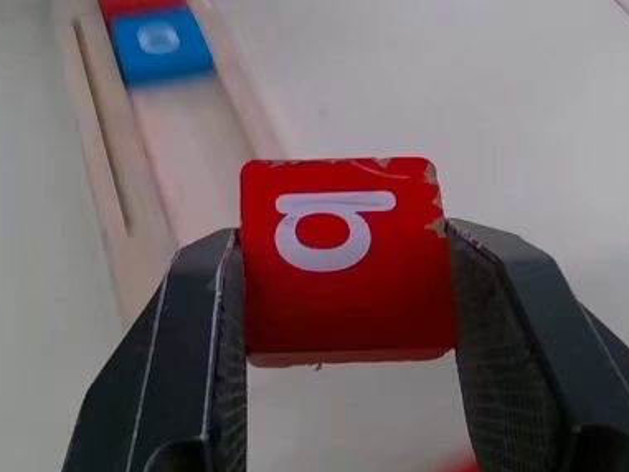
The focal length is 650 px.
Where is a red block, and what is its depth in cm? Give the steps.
Location: (345, 248)
Edges: (342, 161), (351, 361)
Span in pixels = sqrt((351 - 342)**2 + (361 - 161)**2) = 200 px
Physical span ~ 3.2 cm
Distance from the camera = focal length * physical span / span in pixels = 650 * 3.2 / 200 = 10.4 cm
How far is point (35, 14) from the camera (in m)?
0.251
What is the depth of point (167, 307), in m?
0.073
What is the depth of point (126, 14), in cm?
24.3
